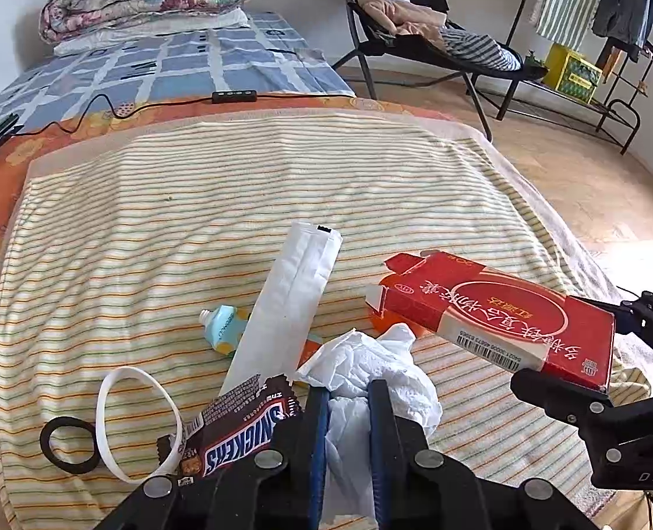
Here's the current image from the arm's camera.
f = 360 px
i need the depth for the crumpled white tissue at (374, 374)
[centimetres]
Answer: 12.2 cm
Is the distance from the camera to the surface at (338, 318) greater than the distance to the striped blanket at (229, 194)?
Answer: No
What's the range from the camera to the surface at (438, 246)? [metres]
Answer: 0.316 m
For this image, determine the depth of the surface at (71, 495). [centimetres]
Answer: 13.1 cm
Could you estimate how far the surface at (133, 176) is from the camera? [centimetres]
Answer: 30.8 cm
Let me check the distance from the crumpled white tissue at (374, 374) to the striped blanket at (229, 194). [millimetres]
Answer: 243 mm
